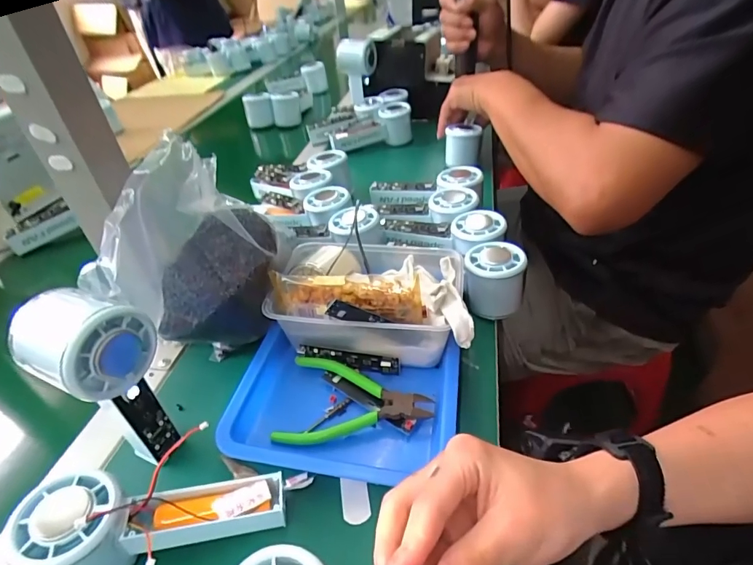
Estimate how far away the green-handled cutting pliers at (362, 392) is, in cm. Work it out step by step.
Edges: (271, 440), (434, 402)
Physical size across the line of sight ≈ 13.3 cm
Apparent size = √((434 − 271)² + (440 − 402)²) = 167 px
Focal length ≈ 430 px
Distance = focal length × physical size / apparent size = 430 × 13.3 / 167 = 34.2 cm
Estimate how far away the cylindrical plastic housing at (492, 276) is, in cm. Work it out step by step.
Edges: (495, 241), (495, 320)
Physical size across the line of sight ≈ 7.8 cm
Apparent size = 320 − 241 = 79 px
Distance = focal length × physical size / apparent size = 430 × 7.8 / 79 = 42.5 cm
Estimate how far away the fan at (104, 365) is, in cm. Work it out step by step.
Edges: (13, 313), (179, 437)
Physical size across the line of sight ≈ 14.2 cm
Apparent size = √((179 − 13)² + (437 − 313)²) = 207 px
Distance = focal length × physical size / apparent size = 430 × 14.2 / 207 = 29.5 cm
